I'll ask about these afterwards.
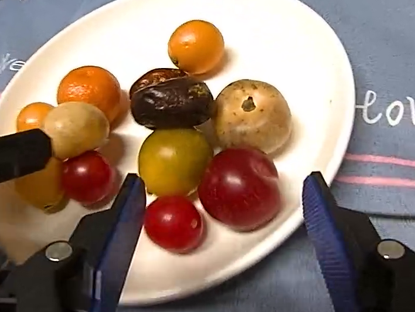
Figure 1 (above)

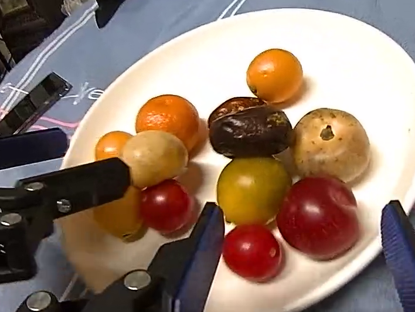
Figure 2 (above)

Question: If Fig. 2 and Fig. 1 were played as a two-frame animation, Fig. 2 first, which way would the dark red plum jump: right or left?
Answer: Left.

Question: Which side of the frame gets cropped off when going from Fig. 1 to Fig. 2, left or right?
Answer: Right.

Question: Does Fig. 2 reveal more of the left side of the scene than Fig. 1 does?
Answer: Yes.

